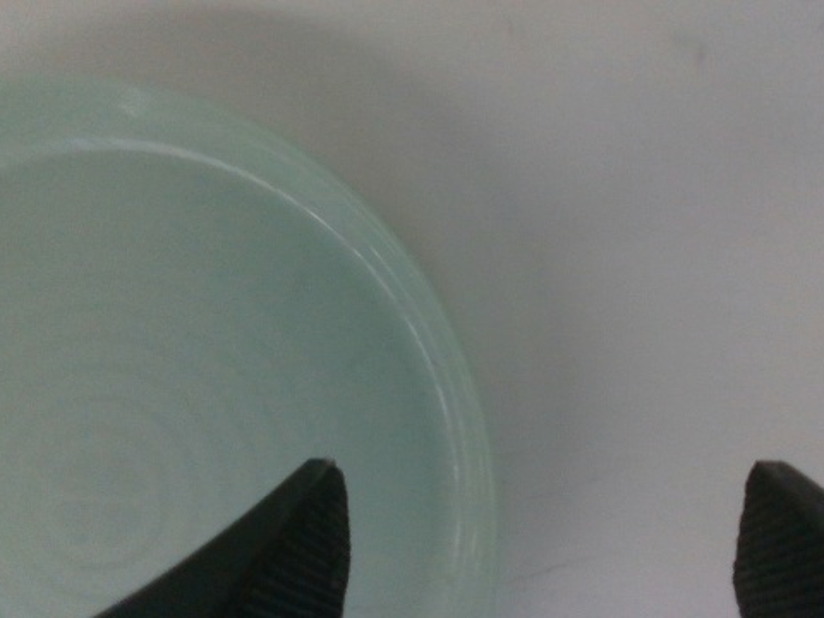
<question>the move, not forward, that aims the claw at the mint green bowl at [203, 333]? Give it in inches. Return JSON. Count left and up as positive.</question>
<answer>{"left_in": 3.1, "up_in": 0.1}</answer>
<question>How far does the hand have to reach forward to get level with the mint green bowl at [203, 333]? Give it in inches. Return JSON.</question>
<answer>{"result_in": 2.8}</answer>
